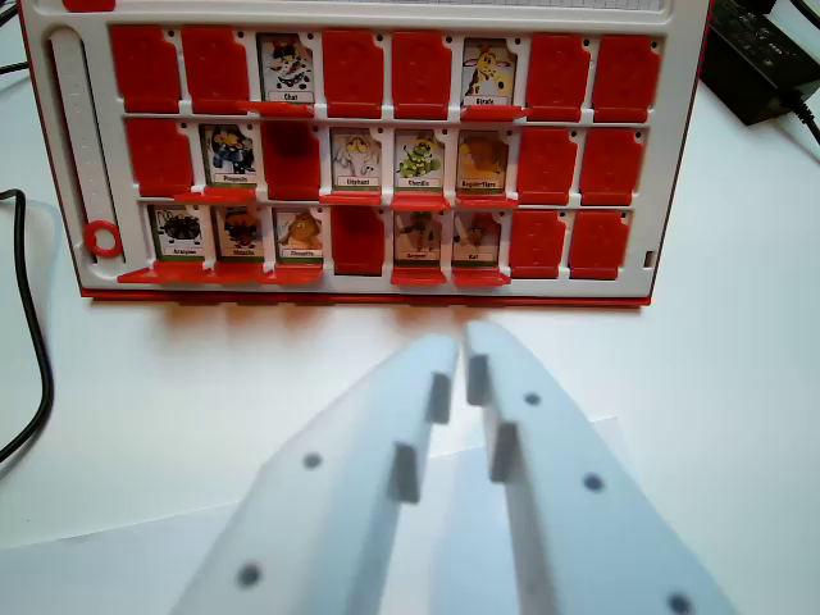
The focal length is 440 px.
If a cursor that belongs on the elephant card near column 358, row 160 sat on the black power adapter instead, which way would it be off, right or left? Right
In a NumPy image array indexed as img[row, col] with row 0 at the top, is the row index of the elephant card near column 358, row 160 smaller than that of the black power adapter? No
If the items were listed from top to bottom as they appear in the image, would the elephant card near column 358, row 160 come after the black power adapter? Yes
If the black power adapter were knocked directly away from the elephant card near column 358, row 160, would it slide toward the left or right edge of the picture? Right
